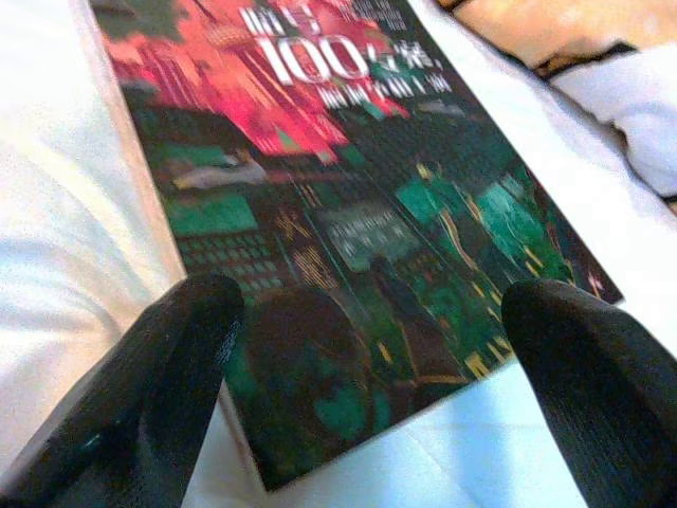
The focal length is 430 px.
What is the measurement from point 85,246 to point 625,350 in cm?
12.2

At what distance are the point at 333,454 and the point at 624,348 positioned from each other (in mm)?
71

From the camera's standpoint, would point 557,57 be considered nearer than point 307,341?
No

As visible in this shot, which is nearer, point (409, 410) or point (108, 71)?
point (409, 410)

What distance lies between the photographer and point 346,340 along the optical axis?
11.9cm

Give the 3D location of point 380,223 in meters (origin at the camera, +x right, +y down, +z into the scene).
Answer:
(0.012, -0.010, 0.141)

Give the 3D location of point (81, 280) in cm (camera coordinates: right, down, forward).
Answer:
(-6.6, 0.7, 10.6)

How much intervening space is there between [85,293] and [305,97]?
0.328 ft

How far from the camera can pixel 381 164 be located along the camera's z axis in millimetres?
154

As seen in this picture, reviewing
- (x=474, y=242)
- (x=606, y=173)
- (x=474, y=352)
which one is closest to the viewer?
(x=474, y=352)

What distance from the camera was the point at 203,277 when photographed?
0.304ft

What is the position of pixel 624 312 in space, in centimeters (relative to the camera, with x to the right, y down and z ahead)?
(4.9, 1.1, 7.4)

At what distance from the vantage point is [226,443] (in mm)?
99

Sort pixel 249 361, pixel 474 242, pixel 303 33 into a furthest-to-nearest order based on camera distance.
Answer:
pixel 303 33 → pixel 474 242 → pixel 249 361

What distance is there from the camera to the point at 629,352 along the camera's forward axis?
0.064 metres

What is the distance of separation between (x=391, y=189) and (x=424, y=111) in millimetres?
46

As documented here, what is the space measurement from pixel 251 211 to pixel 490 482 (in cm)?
10.6

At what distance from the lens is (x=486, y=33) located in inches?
9.19

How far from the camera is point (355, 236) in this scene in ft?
0.446

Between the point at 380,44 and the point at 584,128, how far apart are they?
0.117 metres

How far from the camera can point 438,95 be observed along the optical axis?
0.597 feet

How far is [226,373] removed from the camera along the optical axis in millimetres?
105

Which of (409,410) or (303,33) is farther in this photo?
(303,33)
